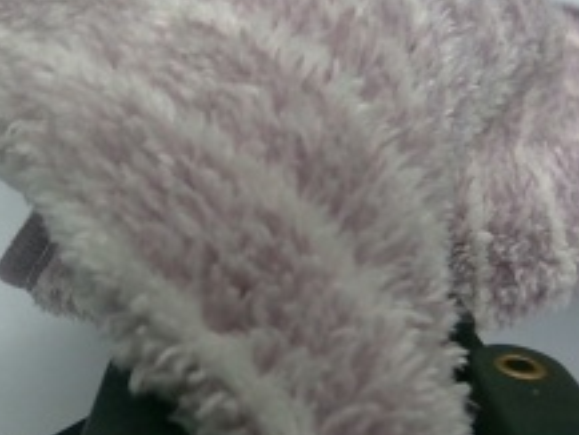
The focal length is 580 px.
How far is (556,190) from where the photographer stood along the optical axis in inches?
3.95

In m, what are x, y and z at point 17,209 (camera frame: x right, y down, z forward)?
(-0.091, -0.003, 0.187)

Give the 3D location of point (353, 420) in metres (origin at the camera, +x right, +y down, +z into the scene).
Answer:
(0.007, 0.021, 0.060)

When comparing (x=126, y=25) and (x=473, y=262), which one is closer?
(x=126, y=25)

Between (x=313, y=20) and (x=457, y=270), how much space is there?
5.3cm

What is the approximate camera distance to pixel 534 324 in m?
0.17

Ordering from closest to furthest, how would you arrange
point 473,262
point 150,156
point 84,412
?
1. point 150,156
2. point 473,262
3. point 84,412

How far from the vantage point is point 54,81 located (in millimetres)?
58

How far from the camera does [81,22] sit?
6.0 centimetres

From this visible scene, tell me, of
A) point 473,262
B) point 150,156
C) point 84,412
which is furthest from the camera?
point 84,412

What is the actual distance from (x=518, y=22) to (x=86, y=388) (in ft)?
0.43

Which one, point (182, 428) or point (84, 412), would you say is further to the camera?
point (84, 412)

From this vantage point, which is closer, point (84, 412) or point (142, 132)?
point (142, 132)

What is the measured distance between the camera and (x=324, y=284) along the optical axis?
6.1 cm

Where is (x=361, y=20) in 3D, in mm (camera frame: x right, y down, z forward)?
(8, -21, 65)

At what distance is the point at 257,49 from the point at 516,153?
0.192 ft

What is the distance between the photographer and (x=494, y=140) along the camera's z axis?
99 mm

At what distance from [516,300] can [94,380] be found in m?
0.11

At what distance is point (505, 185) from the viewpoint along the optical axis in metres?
0.10

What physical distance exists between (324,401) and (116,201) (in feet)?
0.10

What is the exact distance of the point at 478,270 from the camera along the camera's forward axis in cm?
9.8

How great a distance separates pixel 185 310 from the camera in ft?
0.19
